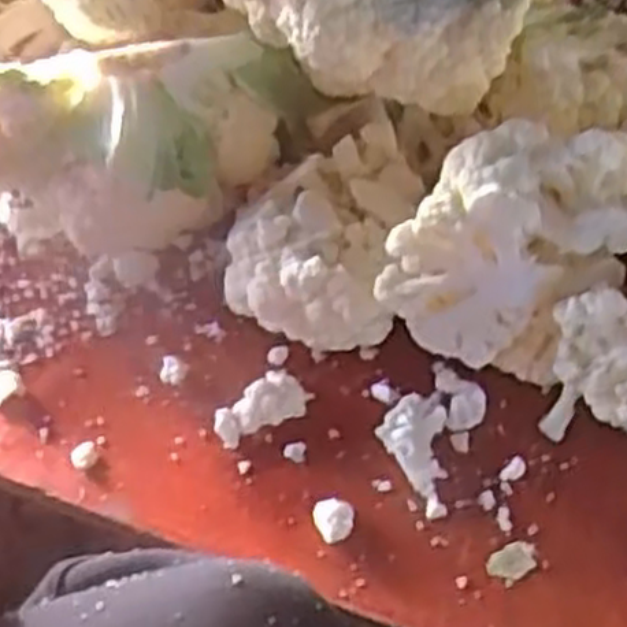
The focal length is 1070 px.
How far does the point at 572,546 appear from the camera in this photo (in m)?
0.39

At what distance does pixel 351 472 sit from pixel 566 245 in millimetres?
118

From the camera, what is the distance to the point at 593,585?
385 millimetres

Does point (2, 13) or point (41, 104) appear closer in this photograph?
point (41, 104)

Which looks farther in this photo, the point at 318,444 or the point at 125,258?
the point at 125,258

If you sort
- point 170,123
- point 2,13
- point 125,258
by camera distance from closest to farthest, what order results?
point 170,123
point 125,258
point 2,13

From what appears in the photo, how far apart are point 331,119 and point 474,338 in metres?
0.13

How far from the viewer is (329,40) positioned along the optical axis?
401 millimetres

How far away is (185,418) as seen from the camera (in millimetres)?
437

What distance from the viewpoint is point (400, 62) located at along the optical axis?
421 millimetres

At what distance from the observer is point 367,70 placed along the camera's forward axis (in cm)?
42.5

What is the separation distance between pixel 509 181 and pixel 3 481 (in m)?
0.23

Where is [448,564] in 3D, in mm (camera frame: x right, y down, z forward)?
(48, 90, 391)

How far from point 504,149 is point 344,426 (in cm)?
12.5

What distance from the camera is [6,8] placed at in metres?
0.54

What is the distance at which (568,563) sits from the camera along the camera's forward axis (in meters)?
0.39

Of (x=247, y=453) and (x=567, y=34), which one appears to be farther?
(x=567, y=34)

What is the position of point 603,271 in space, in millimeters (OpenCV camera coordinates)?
(111, -16, 416)

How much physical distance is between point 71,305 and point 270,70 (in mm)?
137

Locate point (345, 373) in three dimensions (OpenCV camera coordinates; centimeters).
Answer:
(1.3, 2.5, 45.1)

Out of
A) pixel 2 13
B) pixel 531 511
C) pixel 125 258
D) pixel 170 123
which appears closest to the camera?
pixel 531 511

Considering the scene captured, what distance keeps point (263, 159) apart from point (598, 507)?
205mm

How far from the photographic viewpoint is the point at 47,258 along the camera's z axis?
503 mm
